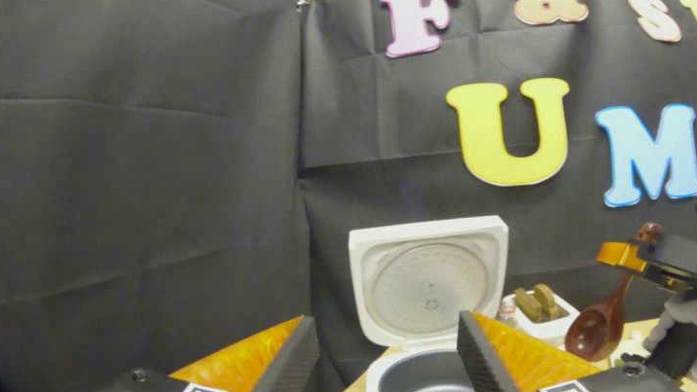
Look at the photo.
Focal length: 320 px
The distance from the camera to the white toaster at 539,312 is 51.6 cm.
The surface at 179,98 lies at roughly 68.8 cm from the camera.
From the white toaster at 539,312 to the surface at 556,150 it is 50.7 cm.
Weighing the surface at 289,28 against the surface at 556,150 for camera distance, the nearer is the surface at 556,150.
